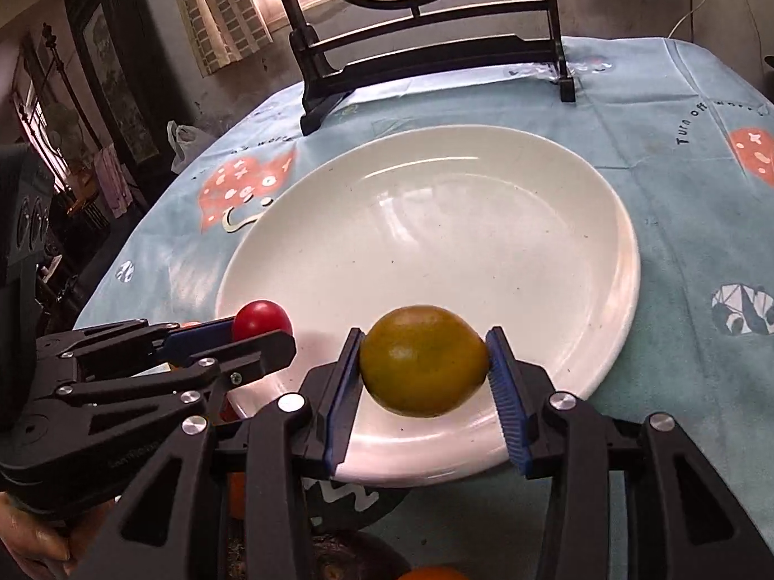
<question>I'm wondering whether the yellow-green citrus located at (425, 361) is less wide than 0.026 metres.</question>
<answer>No.</answer>
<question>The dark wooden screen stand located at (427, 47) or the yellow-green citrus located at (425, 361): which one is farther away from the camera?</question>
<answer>Measured from the camera, the farther of the dark wooden screen stand located at (427, 47) and the yellow-green citrus located at (425, 361) is the dark wooden screen stand.</answer>
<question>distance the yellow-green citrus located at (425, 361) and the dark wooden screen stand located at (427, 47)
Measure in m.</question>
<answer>The straight-line distance between the yellow-green citrus located at (425, 361) and the dark wooden screen stand located at (427, 47) is 0.426 metres.</answer>
